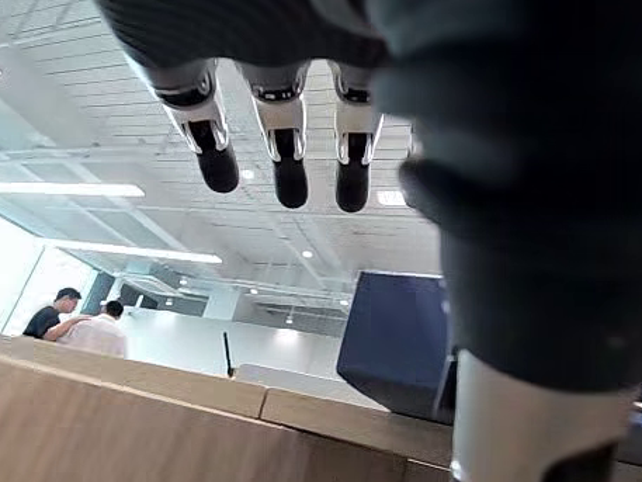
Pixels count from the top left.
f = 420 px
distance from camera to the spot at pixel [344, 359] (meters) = 0.163
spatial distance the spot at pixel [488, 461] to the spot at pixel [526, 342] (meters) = 0.021
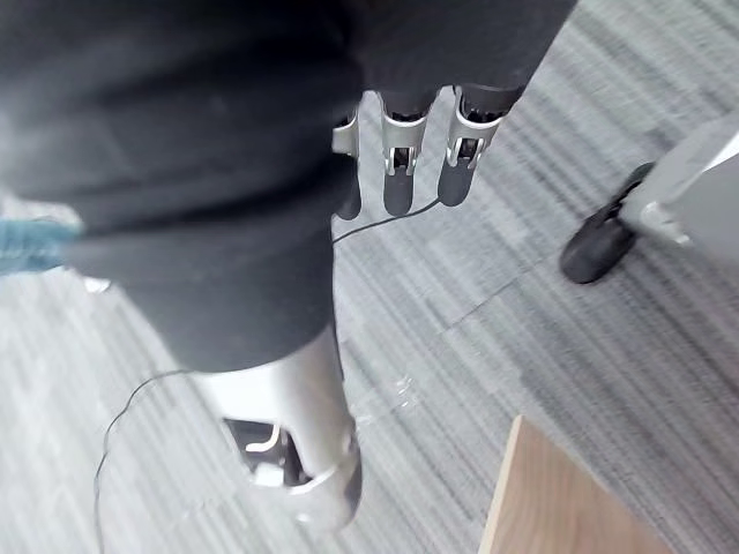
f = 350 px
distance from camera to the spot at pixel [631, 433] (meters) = 0.528
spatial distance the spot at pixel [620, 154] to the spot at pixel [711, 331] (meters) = 0.281
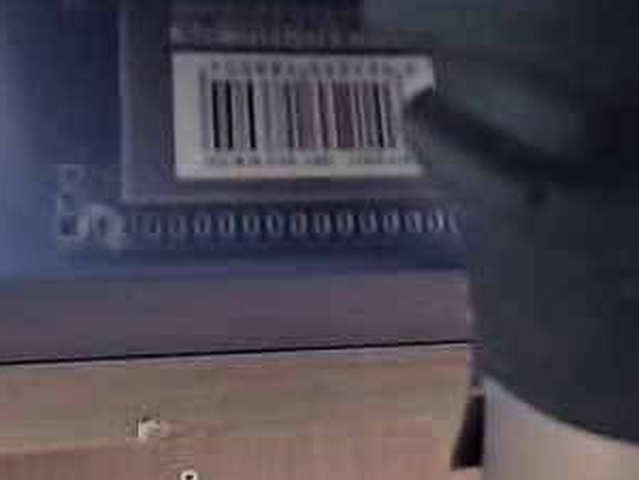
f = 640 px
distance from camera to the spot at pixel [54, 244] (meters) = 0.072
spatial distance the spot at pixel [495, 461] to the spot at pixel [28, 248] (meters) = 0.055
